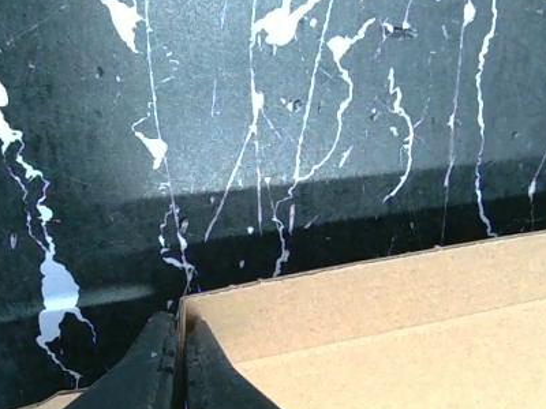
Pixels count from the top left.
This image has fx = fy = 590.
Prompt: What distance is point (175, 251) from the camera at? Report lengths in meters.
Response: 0.173 m

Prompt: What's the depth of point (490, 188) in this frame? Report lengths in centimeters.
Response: 20.4 cm

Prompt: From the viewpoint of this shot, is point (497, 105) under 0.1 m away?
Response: No

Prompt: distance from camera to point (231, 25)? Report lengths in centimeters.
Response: 15.8 cm

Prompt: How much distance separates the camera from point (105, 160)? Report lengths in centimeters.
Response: 15.7 cm

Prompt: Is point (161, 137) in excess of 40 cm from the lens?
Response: No

